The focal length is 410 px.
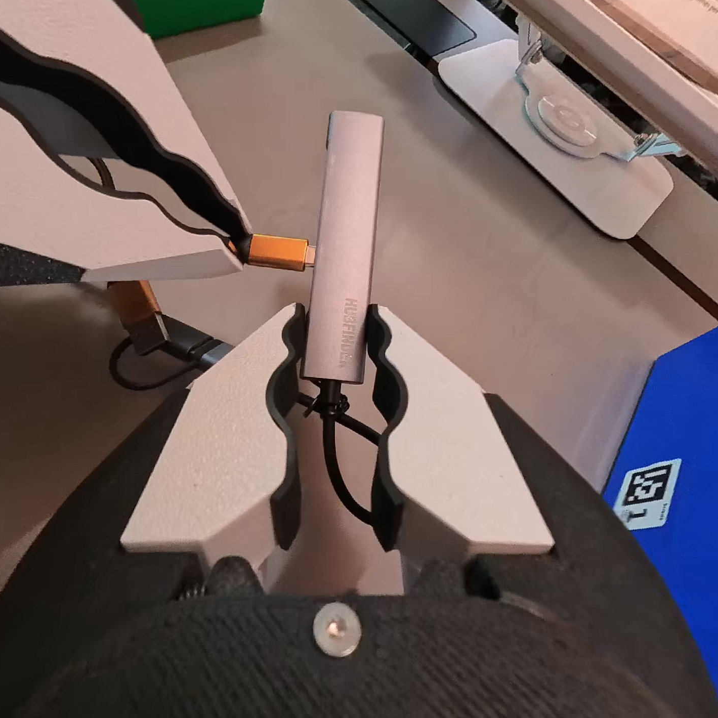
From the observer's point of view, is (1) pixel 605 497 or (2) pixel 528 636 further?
(1) pixel 605 497

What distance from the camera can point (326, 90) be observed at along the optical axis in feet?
0.969

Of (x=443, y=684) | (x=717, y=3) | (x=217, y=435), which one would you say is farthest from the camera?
(x=717, y=3)

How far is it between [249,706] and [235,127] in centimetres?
28.4

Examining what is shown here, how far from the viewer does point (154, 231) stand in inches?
4.00

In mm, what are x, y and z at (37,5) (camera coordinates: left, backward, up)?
(63, -73, 69)

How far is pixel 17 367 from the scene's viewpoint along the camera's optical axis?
6.18 inches

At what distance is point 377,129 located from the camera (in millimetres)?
156

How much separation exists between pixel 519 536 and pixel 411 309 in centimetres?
18.4

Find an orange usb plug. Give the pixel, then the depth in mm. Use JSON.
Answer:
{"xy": [137, 312], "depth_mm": 140}

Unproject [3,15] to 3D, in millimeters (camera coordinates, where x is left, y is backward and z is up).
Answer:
(66, -69, 63)

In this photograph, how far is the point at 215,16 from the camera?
0.274 metres

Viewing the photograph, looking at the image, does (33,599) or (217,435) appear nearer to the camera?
(33,599)

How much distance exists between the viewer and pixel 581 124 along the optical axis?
38.3 centimetres

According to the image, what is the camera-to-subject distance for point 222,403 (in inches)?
3.47

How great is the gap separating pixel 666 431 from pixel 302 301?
8.11 inches

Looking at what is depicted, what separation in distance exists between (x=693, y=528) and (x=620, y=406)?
0.361 feet

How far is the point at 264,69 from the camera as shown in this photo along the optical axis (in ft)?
0.922
